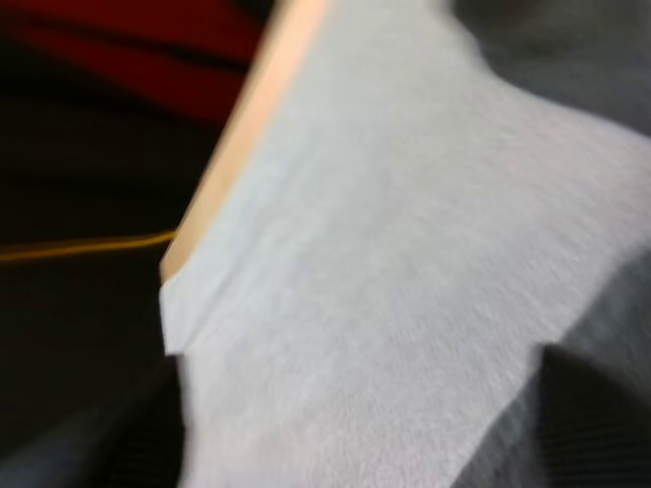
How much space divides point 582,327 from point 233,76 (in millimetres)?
1000

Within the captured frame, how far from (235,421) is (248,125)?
264mm

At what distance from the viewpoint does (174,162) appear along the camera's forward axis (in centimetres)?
119.1

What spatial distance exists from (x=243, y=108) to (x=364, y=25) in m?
0.212

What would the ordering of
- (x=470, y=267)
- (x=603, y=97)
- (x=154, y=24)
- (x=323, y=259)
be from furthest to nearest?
1. (x=154, y=24)
2. (x=323, y=259)
3. (x=470, y=267)
4. (x=603, y=97)

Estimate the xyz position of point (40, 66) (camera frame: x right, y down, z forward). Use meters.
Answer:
(-0.503, -0.321, 1.072)

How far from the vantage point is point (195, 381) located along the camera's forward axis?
0.626 m

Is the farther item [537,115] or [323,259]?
[323,259]

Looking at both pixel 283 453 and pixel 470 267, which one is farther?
pixel 283 453

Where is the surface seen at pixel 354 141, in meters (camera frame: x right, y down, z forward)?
(0.014, -0.073, 0.406)

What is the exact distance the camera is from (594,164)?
248mm

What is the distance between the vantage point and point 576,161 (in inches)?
10.05

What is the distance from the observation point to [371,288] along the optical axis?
376mm

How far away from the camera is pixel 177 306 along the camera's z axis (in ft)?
2.293

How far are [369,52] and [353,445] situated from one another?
0.806 feet

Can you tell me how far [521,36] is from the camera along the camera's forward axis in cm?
25.9

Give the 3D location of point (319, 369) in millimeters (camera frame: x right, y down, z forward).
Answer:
(-9, 79, 422)

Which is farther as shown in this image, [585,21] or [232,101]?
[232,101]

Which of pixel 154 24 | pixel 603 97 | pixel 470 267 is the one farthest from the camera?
pixel 154 24

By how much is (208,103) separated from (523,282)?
102.6 cm

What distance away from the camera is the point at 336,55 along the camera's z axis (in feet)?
1.420

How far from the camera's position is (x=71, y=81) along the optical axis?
1.115 metres

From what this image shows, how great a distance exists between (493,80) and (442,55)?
45 millimetres
